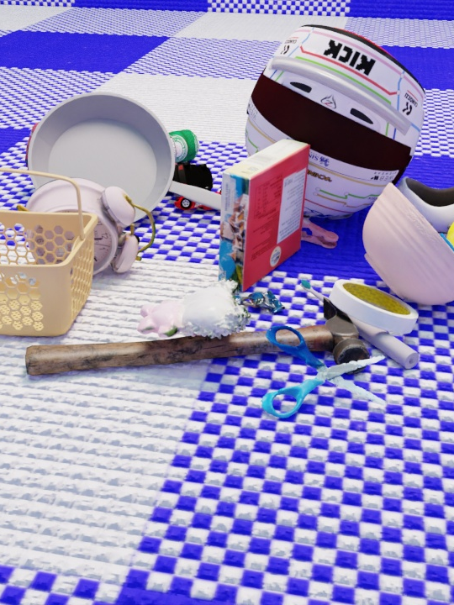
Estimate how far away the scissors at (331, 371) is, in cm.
71.6
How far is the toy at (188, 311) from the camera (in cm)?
75.5
